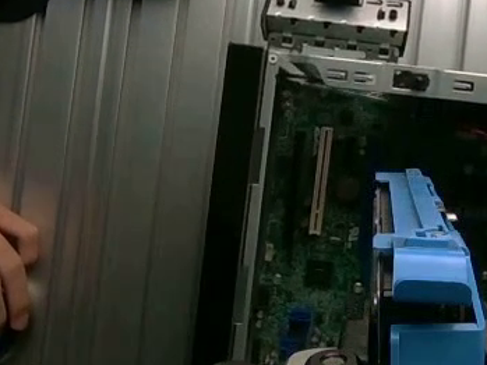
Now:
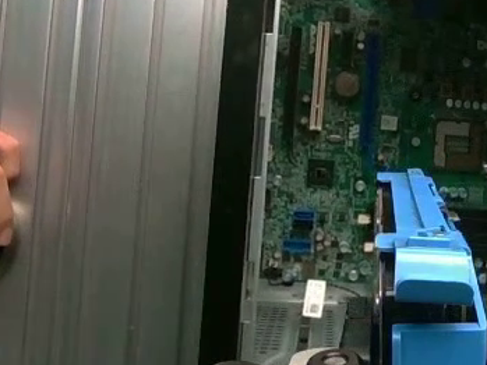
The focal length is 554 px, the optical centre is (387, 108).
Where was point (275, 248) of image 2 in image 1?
[273, 346]
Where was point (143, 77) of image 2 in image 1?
[153, 170]
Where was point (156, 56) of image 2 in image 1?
[167, 150]
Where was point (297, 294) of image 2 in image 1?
out of view
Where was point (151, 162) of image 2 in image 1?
[158, 253]
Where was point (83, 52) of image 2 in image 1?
[98, 144]
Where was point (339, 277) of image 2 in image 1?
out of view
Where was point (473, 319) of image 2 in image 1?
on the gripper
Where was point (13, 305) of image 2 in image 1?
out of view
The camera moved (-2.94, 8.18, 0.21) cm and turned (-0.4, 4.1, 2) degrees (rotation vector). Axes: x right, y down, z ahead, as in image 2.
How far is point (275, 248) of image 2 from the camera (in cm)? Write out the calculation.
Match in image 1: (273, 346)
Lens distortion: small
With the camera's turn undone = (273, 346) rotated by (0.4, -4.1, -2) degrees = (240, 350)
Disparity in y = 350 - 248 = 102 px
Pixels from centre = 350 - 108 = 242 px
Depth = (focal length * move down - pixels from centre * move ahead) / disparity = (554 * 8.18 - 242 * 0.21) / 102 = (4531.72 - 50.82) / 102 = 4480.9 / 102 = 43.9 cm
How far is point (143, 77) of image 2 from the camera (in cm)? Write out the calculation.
Match in image 1: (153, 170)
Lens distortion: small
With the camera's turn undone = (153, 170) rotated by (0.4, -4.1, -2) degrees = (107, 177)
Disparity in y = 177 - 77 = 100 px
Pixels from centre = 177 - 108 = 69 px
Depth = (focal length * move down - pixels from centre * move ahead) / disparity = (554 * 8.18 - 69 * 0.21) / 100 = (4531.72 - 14.49) / 100 = 4517.23 / 100 = 45.2 cm
